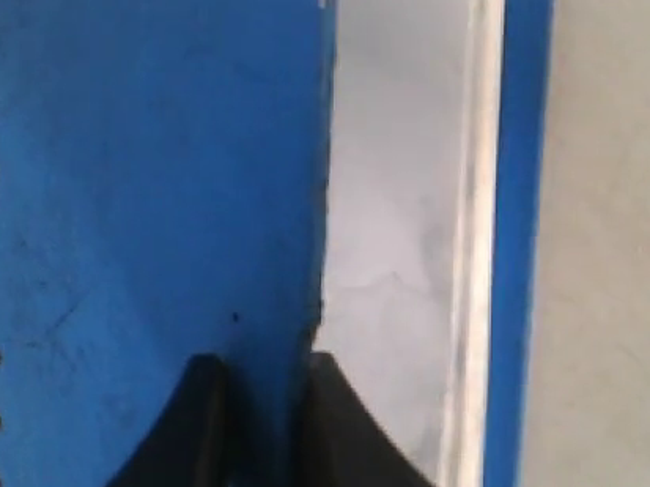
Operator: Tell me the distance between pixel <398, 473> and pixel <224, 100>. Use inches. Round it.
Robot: approx 2in
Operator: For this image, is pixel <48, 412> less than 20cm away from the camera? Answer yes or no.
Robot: Yes
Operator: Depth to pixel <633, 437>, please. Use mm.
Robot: Somewhere near 129mm.
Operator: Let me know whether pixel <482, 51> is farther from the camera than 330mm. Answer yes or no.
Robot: No
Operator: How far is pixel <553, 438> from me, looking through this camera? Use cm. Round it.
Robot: That's 14cm.
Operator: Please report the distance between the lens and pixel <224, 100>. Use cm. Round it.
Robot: Around 11cm.
